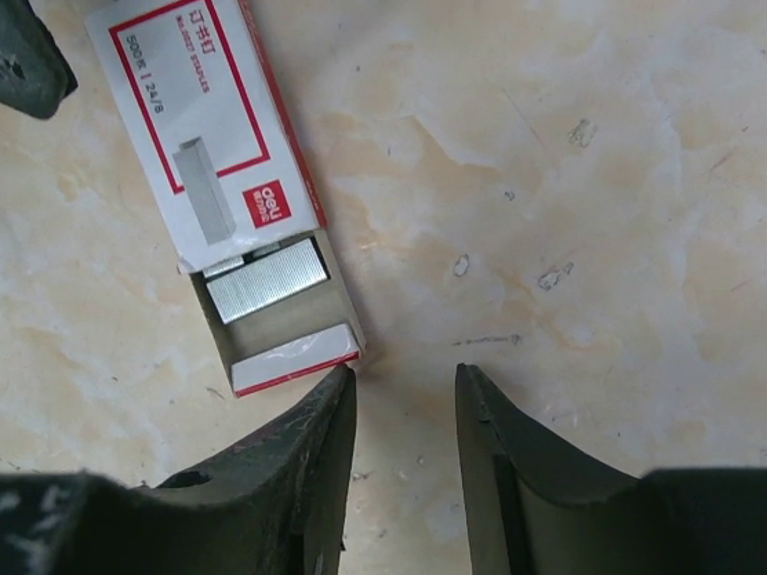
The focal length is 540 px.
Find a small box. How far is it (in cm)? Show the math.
Pixel: (178, 47)
Edges: (159, 204), (300, 154)
Apparent size = √((300 − 159)² + (204 − 154)²) = 150 px
Actual size ≈ 3.9 cm
Depth = focal length × actual size / apparent size = 540 × 3.9 / 150 = 14.0 cm
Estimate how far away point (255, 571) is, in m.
0.06
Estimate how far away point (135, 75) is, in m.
0.13
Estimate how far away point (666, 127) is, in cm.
14.1
